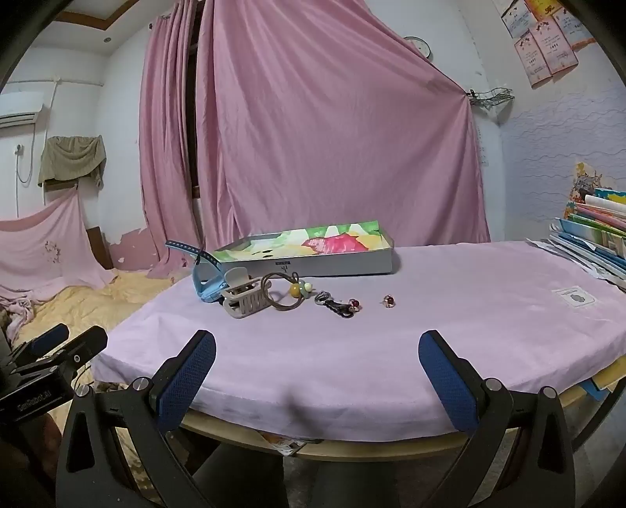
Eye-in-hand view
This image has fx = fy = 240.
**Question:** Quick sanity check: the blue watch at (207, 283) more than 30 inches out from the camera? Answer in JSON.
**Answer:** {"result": false}

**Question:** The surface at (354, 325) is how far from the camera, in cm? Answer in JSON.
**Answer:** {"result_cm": 22.7}

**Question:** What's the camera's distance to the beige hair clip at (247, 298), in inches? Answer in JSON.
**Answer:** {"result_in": 10.4}

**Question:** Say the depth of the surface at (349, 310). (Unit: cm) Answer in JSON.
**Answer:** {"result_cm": 25.5}

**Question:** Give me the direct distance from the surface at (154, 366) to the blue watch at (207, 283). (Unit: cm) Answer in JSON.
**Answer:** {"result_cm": 16.9}

